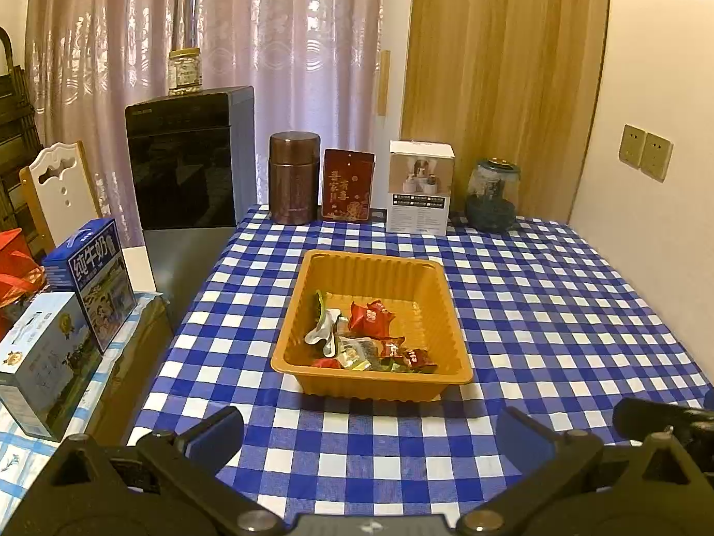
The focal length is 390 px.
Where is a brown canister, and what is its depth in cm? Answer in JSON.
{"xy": [293, 150], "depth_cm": 74.9}
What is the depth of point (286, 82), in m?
1.459
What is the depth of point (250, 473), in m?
0.356
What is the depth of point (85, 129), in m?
1.414
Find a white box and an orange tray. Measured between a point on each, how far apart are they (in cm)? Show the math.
White box: at (419, 167), depth ~ 75.1 cm
Orange tray: at (413, 288), depth ~ 62.7 cm
Difference across the image ~ 26.4 cm
Depth difference = 75.1 - 62.7 = 12.4 cm
Straight-line distance = sqrt(difference across the image**2 + depth difference**2) = sqrt(26.4**2 + 12.4**2) = 29.2 cm
